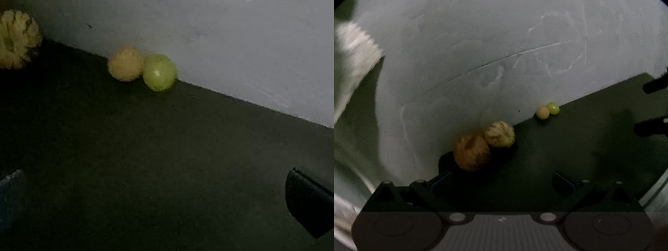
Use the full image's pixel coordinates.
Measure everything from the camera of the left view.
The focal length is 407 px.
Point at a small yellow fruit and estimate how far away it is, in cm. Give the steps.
Position in the image: (125, 64)
Edges: (107, 64), (143, 64)
Size in pixels = 143 − 107 = 36 px
Real size ≈ 2.8 cm
Depth = focal length × real size / size in pixels = 407 × 2.8 / 36 = 31.7 cm
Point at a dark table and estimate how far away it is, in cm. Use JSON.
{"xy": [205, 160], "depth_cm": 26.2}
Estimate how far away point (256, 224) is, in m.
0.226
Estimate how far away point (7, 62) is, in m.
0.309
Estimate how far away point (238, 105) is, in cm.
29.4
